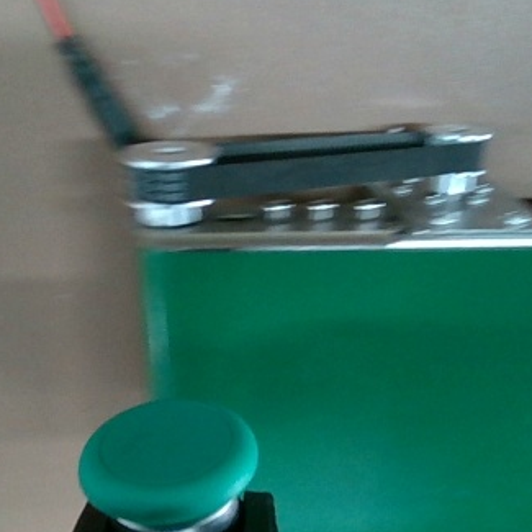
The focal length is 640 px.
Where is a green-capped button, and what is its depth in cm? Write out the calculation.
Position in the image: (169, 464)
Edge pixels: (79, 467), (256, 467)
Apparent size = 256 - 79 = 177 px
Real size ≈ 3.7 cm
Depth = focal length × real size / apparent size = 640 × 3.7 / 177 = 13.4 cm
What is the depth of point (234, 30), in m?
0.234
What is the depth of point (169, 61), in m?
0.237
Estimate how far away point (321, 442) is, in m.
0.232
